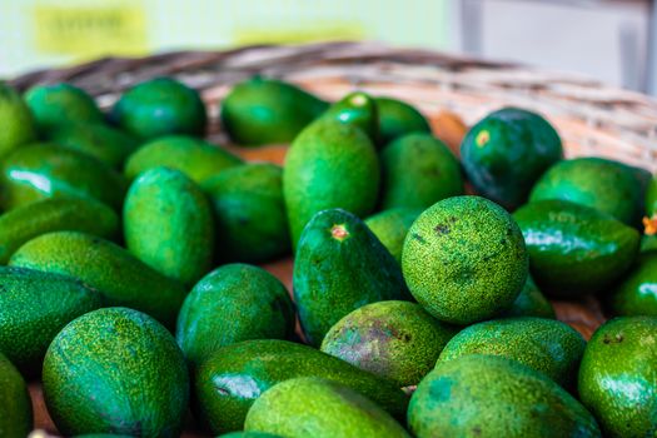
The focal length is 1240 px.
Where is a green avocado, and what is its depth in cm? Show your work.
Pixel: (269, 369)
Endpoints: (194, 379), (392, 382)
Apparent size = √((392 - 194)² + (382 - 379)²) = 198 px
True size ≈ 11.5 cm
Depth = focal length · true size / apparent size = 1240 · 11.5 / 198 = 72.0 cm
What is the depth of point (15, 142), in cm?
104.4
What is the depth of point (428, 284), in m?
0.730
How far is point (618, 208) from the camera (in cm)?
93.5
